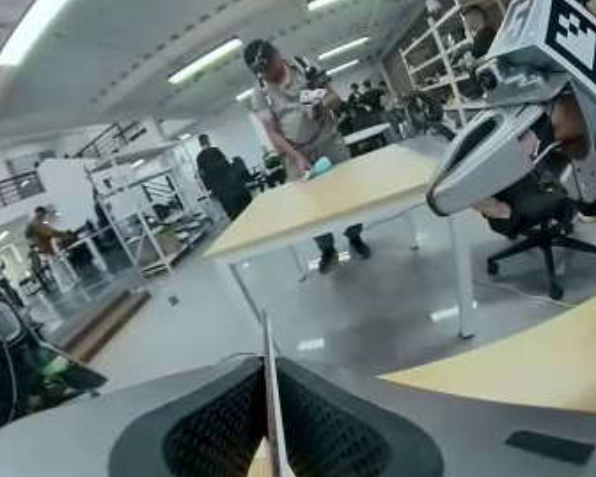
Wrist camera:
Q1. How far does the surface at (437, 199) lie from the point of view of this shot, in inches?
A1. around 7.4 inches

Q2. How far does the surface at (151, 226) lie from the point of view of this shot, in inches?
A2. around 139.7 inches

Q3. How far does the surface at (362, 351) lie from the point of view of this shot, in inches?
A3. around 51.7 inches

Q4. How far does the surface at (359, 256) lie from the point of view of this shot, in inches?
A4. around 86.1 inches

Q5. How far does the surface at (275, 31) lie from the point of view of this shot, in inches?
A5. around 148.1 inches

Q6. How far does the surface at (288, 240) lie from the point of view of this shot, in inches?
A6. around 38.2 inches

